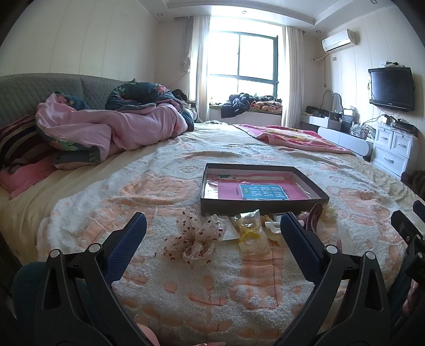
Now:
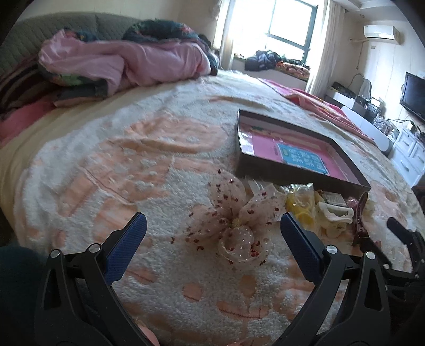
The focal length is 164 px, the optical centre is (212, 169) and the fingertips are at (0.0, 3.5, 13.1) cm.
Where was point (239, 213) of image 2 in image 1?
[195, 235]
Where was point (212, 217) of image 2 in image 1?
[179, 239]
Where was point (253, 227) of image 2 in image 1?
[204, 243]
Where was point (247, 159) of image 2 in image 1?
[207, 202]
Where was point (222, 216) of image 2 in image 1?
[186, 239]
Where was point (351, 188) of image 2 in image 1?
[305, 204]
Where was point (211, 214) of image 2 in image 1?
[178, 238]
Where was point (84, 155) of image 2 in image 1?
[92, 209]
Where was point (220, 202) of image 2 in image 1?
[185, 231]
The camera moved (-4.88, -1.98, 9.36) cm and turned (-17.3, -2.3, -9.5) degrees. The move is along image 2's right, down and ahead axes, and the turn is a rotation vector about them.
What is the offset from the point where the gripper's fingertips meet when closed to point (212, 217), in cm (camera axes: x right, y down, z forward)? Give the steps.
In image 1: (179, 239)
Lens distortion: too large to triangulate
Depth ~ 14.7 cm
Right of the camera = (x - centre x) * depth / focal length = (212 - 212) * 14.7 / 164 = 0.0 cm
Down from the camera = (y - centre y) * depth / focal length = (217 - 169) * 14.7 / 164 = 4.3 cm
Offset = (right, down, depth) - fingertips = (0.0, 4.3, 14.7) - (0.0, 3.5, 13.1) = (0.0, 0.8, 1.6) cm
If I closed now, would that point be between the fingertips? maybe
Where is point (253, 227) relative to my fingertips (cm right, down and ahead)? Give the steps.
In image 1: (204, 243)
Lens distortion: too large to triangulate
Depth ~ 13.6 cm
Right of the camera ~ 3.7 cm
Down from the camera ~ 5.2 cm
Offset = (right, down, depth) - fingertips = (3.7, 5.2, 13.6) - (0.0, 3.5, 13.1) = (3.7, 1.7, 0.5) cm
If I closed now, would that point be between the fingertips? maybe
